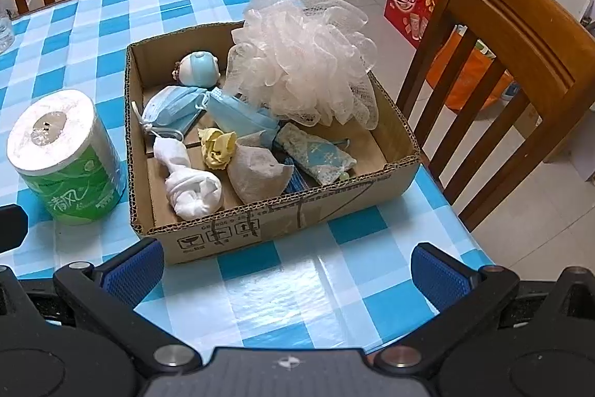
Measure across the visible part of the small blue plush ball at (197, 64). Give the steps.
True size ≈ 4.2 cm
Opposite edges: (195, 86), (200, 50)
Size in pixels = √((200 - 195)² + (86 - 50)²) = 36 px
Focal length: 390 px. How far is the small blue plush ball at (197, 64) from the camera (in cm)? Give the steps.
Distance = focal length · true size / size in pixels = 390 · 4.2 / 36 = 45.5 cm
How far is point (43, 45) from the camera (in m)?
0.547
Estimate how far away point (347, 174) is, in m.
0.363
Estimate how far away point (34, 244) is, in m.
0.330
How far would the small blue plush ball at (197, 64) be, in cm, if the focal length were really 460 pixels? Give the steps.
Distance = focal length · true size / size in pixels = 460 · 4.2 / 36 = 53.7 cm
